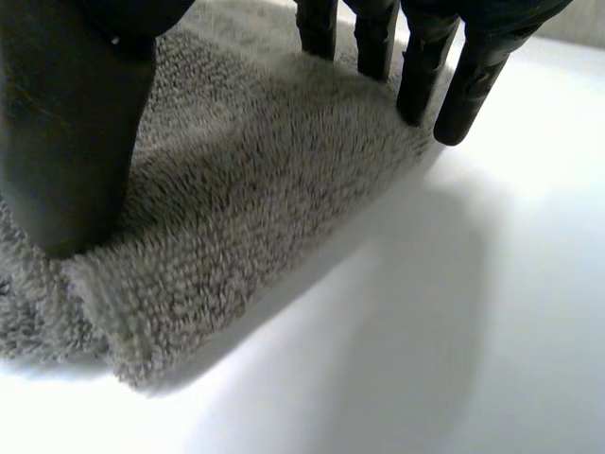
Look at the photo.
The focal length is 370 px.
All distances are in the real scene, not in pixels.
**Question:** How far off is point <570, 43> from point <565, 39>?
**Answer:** 0.6 inches

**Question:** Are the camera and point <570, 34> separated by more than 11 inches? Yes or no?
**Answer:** Yes

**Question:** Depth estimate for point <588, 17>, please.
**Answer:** 18.3 inches

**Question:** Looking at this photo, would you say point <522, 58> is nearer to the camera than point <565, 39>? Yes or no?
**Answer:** Yes

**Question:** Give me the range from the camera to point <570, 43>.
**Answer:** 18.8 inches

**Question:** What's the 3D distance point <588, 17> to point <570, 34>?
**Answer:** 0.9 inches

